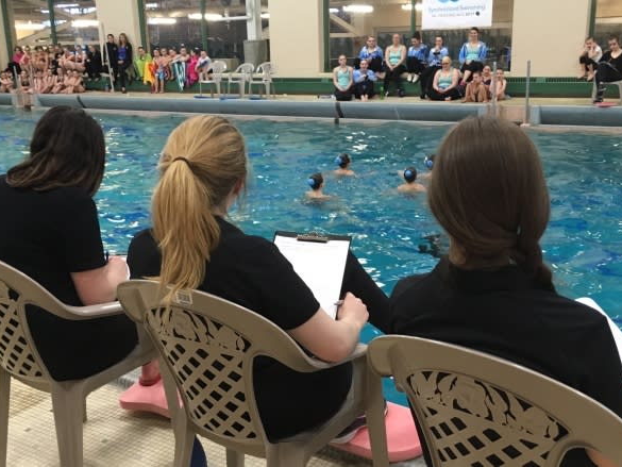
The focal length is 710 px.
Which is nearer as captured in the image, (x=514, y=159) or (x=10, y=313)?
(x=514, y=159)

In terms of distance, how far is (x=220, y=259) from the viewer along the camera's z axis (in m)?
1.71

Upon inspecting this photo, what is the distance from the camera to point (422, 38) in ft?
51.1

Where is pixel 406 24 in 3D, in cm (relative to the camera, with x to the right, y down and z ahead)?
(217, -472, 1608)

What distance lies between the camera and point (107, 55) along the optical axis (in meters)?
18.1

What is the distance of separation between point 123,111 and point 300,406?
15.0 meters

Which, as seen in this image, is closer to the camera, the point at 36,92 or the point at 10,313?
the point at 10,313

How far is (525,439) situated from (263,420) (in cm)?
71

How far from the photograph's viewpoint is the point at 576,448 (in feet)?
4.33

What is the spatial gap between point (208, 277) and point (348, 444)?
0.93 m

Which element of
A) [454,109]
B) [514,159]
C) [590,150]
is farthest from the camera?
[454,109]

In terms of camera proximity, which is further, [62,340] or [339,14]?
[339,14]

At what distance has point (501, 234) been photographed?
1.36 meters

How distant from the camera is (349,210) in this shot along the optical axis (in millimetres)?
7068

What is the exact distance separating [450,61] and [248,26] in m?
6.05

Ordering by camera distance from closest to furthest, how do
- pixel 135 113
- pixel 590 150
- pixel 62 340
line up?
pixel 62 340, pixel 590 150, pixel 135 113

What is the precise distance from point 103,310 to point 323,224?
4633mm

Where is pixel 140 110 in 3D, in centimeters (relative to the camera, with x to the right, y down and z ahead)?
(-379, -275, 1573)

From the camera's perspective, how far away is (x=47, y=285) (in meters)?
2.16

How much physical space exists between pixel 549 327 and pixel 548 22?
13.8 metres

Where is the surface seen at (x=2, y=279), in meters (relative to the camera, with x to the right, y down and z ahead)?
(-0.87, 0.13, 2.00)

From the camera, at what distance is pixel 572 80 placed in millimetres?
13643

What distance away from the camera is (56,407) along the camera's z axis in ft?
7.07
